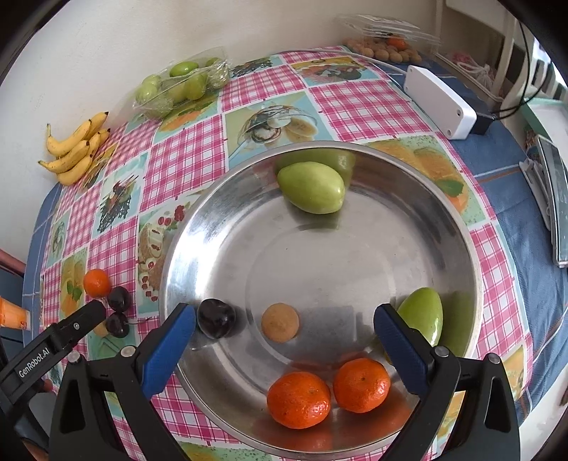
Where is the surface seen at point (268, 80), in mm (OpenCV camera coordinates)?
(-23, -256, 270)

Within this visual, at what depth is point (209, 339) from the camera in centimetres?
15.0

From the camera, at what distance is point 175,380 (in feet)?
0.479

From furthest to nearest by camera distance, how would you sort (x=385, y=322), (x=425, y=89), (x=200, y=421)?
(x=425, y=89), (x=200, y=421), (x=385, y=322)

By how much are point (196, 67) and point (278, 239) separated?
36.2cm

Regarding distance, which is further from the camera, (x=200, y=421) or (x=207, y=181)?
(x=207, y=181)

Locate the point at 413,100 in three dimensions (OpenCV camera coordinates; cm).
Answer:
(17.7, -19.5, 20.7)

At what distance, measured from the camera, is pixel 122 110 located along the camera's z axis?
330 mm

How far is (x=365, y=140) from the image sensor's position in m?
0.194

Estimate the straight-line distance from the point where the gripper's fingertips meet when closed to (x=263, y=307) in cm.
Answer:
3.5

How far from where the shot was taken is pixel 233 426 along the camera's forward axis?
101 mm

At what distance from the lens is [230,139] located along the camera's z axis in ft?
0.754

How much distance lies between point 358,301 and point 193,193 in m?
0.186

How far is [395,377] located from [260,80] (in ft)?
1.337

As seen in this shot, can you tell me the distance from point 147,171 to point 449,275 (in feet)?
1.163

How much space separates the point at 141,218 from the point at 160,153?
0.104m

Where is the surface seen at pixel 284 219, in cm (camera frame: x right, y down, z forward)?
(0.2, -2.0, 17.9)

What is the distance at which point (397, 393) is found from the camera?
111 mm

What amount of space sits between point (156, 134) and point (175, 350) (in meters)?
0.336

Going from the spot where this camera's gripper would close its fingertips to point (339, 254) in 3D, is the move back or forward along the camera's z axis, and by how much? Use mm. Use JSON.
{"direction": "forward", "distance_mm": 32}

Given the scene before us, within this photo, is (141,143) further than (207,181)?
Yes

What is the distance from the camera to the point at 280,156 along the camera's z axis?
0.165m

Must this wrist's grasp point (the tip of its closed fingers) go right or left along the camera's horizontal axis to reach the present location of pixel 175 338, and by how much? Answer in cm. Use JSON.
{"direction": "left", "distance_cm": 4.9}

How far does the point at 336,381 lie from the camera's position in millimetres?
112

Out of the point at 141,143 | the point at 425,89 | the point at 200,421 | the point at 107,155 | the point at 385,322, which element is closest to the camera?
the point at 385,322

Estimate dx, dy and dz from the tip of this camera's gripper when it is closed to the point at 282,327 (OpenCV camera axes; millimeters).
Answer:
(-1, 16, 1)

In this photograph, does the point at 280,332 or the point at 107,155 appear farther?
the point at 107,155
